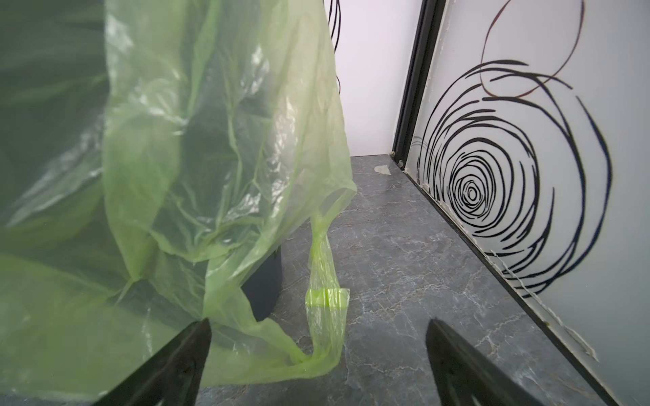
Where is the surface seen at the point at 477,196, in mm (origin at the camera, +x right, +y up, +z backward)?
(254, 9, -361)

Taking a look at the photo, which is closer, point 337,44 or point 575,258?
point 575,258

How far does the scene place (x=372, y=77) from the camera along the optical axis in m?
0.467

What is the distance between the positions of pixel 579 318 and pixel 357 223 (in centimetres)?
25.0

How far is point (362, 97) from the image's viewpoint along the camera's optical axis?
1.595 feet

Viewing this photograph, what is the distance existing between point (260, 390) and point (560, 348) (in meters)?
0.269

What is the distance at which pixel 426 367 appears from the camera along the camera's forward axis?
19.3 centimetres

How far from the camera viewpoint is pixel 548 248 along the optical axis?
0.262 meters

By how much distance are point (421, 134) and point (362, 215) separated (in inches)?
10.06

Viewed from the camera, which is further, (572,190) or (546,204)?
(546,204)

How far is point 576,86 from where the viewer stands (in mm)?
226

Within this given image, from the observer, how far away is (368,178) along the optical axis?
0.441m

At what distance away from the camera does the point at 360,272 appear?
271mm

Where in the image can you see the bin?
[158,158]

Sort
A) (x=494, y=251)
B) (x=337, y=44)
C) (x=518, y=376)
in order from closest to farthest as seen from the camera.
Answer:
(x=518, y=376) → (x=494, y=251) → (x=337, y=44)

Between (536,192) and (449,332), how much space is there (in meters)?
0.287

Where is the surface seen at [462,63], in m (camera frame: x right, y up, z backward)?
(0.233, 0.209, -0.366)

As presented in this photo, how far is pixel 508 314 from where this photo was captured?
0.756ft
